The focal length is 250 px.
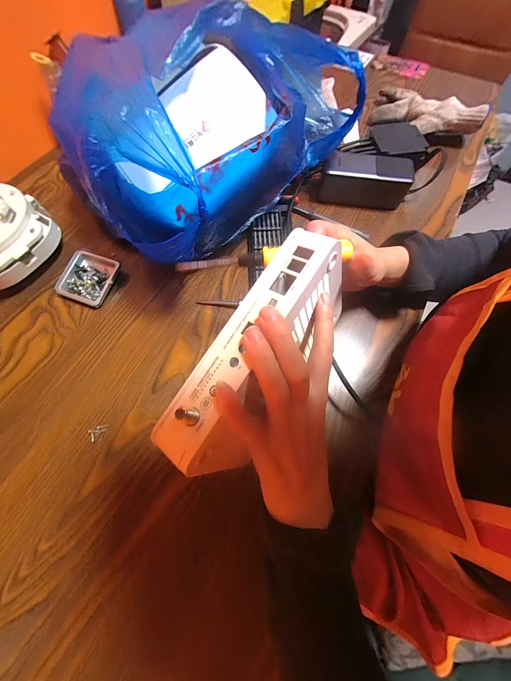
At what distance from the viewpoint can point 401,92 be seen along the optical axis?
436mm

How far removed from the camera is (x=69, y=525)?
244 mm

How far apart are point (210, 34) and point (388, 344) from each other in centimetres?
38.8

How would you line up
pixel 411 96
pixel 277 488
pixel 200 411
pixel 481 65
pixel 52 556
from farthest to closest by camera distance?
pixel 481 65 → pixel 411 96 → pixel 52 556 → pixel 277 488 → pixel 200 411

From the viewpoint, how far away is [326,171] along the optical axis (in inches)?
14.03

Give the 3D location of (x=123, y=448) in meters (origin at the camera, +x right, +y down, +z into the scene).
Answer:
(-0.143, 0.115, 0.270)

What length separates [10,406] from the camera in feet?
0.915

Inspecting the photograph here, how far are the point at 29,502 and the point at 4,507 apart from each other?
0.92 inches

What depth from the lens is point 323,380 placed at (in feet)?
0.609

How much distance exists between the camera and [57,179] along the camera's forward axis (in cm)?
40.5

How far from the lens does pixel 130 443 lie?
0.893ft

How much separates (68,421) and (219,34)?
44.5 centimetres

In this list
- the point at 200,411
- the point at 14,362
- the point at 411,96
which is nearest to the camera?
the point at 200,411

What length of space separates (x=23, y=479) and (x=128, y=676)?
0.194 metres

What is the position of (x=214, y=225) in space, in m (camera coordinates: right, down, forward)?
(-0.051, -0.143, 0.300)

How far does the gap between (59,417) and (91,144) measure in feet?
0.923

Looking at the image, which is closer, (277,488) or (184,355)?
(277,488)

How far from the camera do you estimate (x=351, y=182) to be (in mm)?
359

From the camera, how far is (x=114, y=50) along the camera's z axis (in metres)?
0.261

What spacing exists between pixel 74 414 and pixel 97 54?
39.9cm

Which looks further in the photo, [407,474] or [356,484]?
[356,484]

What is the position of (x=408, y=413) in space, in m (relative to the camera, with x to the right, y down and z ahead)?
(0.133, 0.063, 0.227)

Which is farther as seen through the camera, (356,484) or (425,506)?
(356,484)
